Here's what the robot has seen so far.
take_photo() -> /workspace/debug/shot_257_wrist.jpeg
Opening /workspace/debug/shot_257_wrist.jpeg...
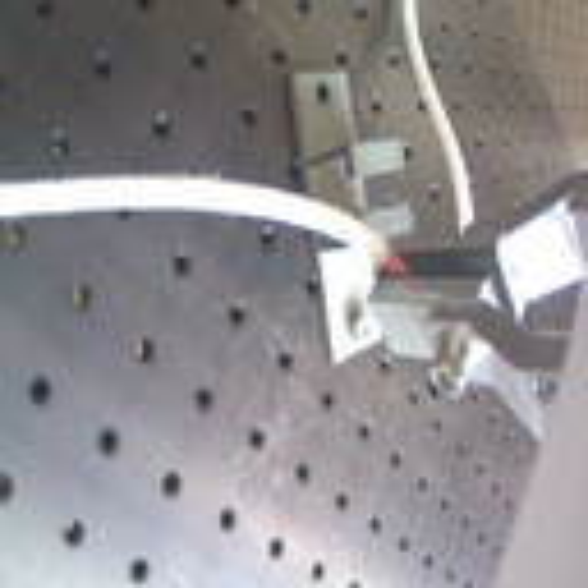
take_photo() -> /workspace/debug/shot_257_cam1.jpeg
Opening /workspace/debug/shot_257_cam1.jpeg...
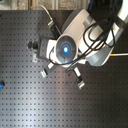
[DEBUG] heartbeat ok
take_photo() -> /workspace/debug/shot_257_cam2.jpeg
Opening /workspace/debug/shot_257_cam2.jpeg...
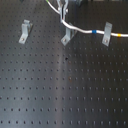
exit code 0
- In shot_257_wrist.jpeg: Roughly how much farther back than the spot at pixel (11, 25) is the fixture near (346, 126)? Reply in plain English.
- Behind the spot at pixel (11, 25), at a greater camera distance, sits the fixture near (346, 126), by 7.4 cm.
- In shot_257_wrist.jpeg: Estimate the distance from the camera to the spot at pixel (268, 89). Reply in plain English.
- Along the camera's viewing axis, the spot at pixel (268, 89) is 17.5 cm out.
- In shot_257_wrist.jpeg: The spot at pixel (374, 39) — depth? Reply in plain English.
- From the lens, the spot at pixel (374, 39) is about 21.1 cm away.
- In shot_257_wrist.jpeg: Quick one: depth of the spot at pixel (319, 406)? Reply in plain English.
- The distance from the camera to the spot at pixel (319, 406) is 18.6 cm.
